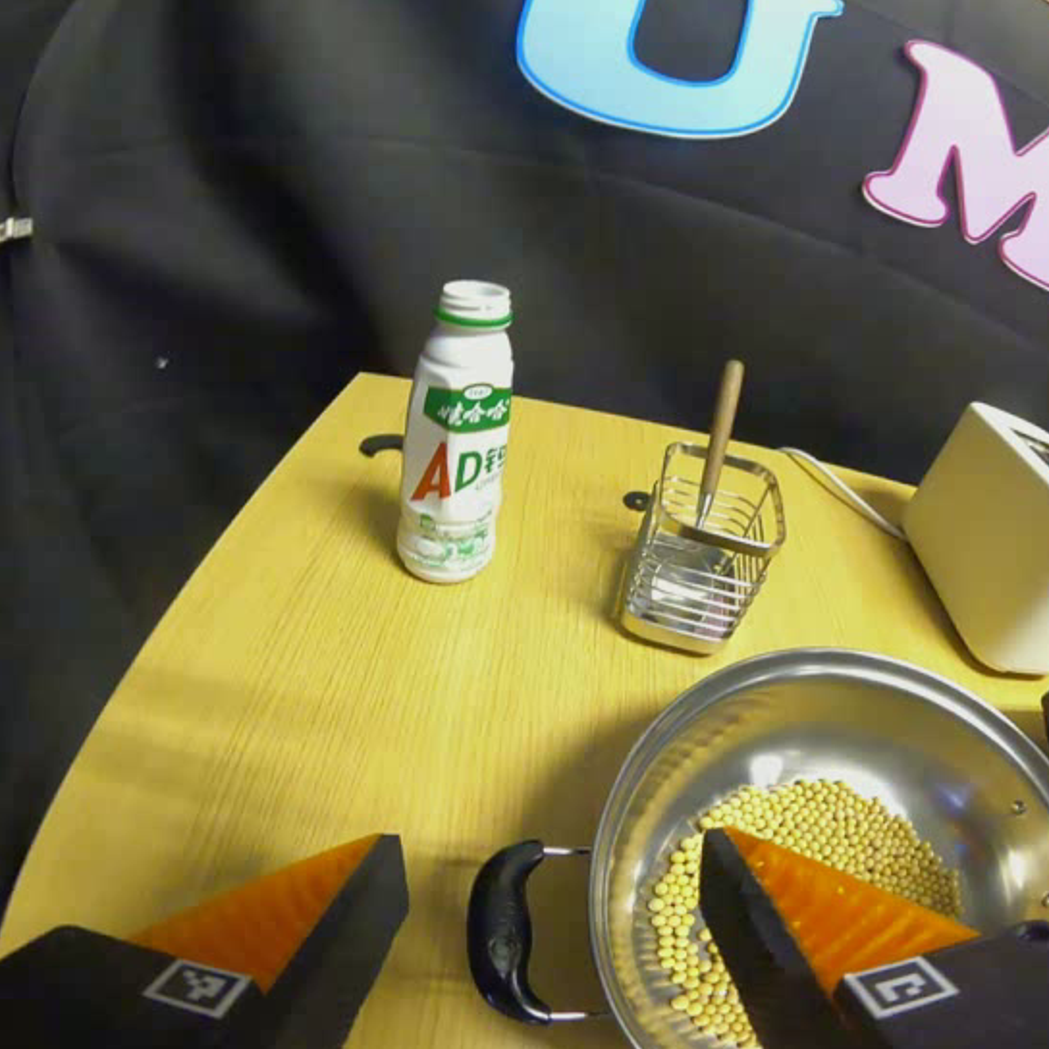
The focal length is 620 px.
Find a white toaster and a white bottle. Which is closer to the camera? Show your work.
White toaster: at (1028, 538), depth ~ 36.7 cm
White bottle: at (454, 448), depth ~ 31.7 cm
Comparison: 31.7 < 36.7
Answer: white bottle
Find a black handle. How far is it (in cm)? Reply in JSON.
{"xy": [515, 992], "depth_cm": 16.0}
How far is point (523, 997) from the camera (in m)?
0.159
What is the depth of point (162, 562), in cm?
65.3
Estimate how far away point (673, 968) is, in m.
0.208
